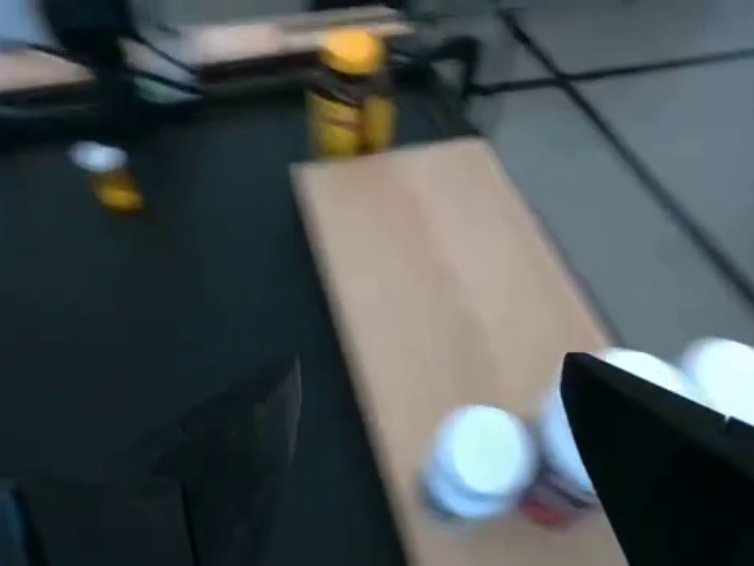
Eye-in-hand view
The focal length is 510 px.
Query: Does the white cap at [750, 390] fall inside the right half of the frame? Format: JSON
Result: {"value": "yes"}
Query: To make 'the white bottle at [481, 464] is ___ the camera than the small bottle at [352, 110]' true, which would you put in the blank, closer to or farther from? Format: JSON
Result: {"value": "closer to"}
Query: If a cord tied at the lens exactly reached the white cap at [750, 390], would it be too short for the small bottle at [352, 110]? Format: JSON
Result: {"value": "yes"}
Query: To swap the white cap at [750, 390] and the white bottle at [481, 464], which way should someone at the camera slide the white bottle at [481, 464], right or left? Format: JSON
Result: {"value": "right"}
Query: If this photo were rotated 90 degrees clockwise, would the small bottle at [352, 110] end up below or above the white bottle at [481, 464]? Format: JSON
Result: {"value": "above"}
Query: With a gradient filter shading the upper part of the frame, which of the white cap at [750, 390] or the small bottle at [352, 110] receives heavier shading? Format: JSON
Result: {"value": "the small bottle"}
